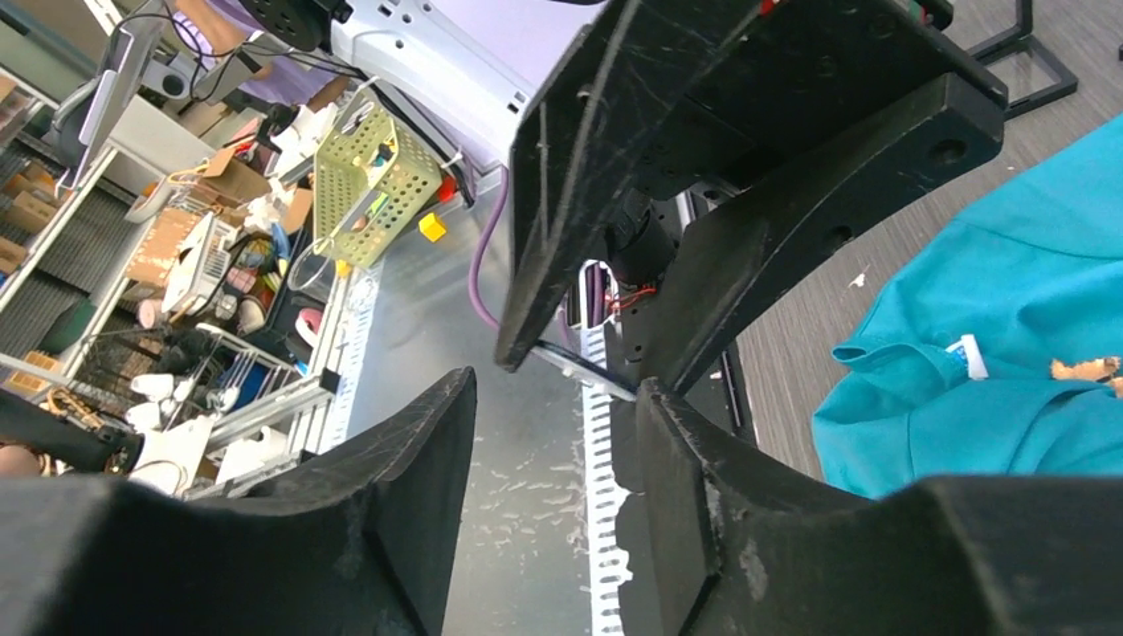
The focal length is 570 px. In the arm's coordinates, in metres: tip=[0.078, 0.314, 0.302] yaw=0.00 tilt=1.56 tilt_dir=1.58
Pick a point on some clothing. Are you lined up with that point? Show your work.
Clothing: at (1012, 281)
Going straight down, the gripper lands at: (812, 602)
Error right in the image ≈ 0.172 m
Error up in the image ≈ 0.167 m
Image right, in the arm's axes = (cos(yaw), sin(yaw)) = (cos(0.00), sin(0.00)) = (1.000, 0.000)
Image up, in the arm's axes = (-sin(yaw), cos(yaw)) = (0.000, 1.000)
Move = error right · image right + error up · image up = 0.172 · (1.000, 0.000) + 0.167 · (0.000, 1.000) = (0.172, 0.167) m
Target = tip + move = (0.078, 0.314) + (0.172, 0.167) = (0.250, 0.481) m
Distance to move = √(0.172² + 0.167²) = 0.240 m
Lined up (within 0.02 m)? 0.240 ≥ 0.02, so no
